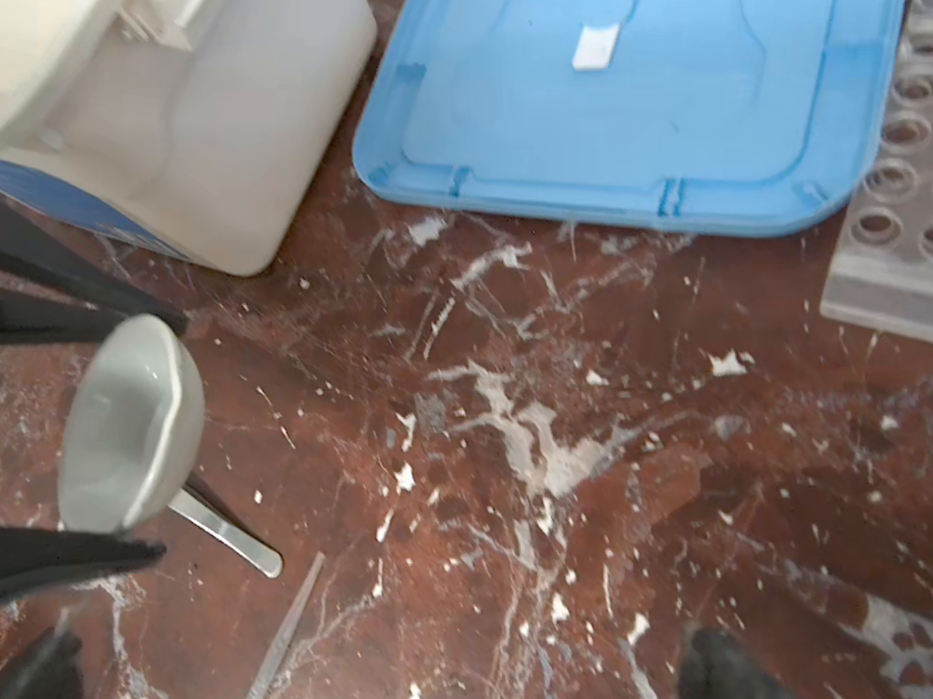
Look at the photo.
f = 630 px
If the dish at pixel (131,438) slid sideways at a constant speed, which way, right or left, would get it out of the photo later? right
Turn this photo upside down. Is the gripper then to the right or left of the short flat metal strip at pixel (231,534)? left
